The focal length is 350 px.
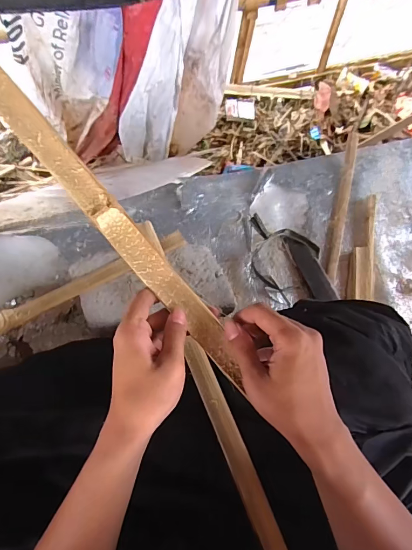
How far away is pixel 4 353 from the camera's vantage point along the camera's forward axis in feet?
1.857

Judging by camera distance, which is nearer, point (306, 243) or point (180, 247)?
point (180, 247)

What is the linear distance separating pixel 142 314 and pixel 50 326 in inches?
13.41

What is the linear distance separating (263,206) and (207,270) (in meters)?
0.221

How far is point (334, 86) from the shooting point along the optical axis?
141.1cm

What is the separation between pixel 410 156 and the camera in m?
0.751

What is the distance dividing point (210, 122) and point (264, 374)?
1072 millimetres

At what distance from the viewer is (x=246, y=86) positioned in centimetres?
142.6

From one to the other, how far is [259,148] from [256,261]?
0.798 meters

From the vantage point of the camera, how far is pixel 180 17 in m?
0.959

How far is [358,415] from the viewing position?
35.8cm

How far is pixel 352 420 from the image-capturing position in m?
0.357

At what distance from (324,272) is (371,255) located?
8.5 centimetres

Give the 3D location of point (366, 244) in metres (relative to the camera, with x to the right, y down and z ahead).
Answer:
(0.279, -0.037, 0.669)

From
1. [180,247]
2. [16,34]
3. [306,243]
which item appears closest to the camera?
[180,247]

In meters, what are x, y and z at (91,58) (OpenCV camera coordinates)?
(-0.283, -0.493, 0.998)

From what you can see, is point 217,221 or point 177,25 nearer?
point 217,221

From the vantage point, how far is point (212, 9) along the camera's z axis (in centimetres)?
103.1

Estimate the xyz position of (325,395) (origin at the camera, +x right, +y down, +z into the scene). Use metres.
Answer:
(0.104, 0.108, 0.294)

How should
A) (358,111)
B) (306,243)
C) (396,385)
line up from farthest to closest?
(358,111) > (306,243) > (396,385)

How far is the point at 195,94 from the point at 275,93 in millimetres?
380

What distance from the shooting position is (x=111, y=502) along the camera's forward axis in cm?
26.1

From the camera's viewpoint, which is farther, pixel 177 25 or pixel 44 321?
pixel 177 25
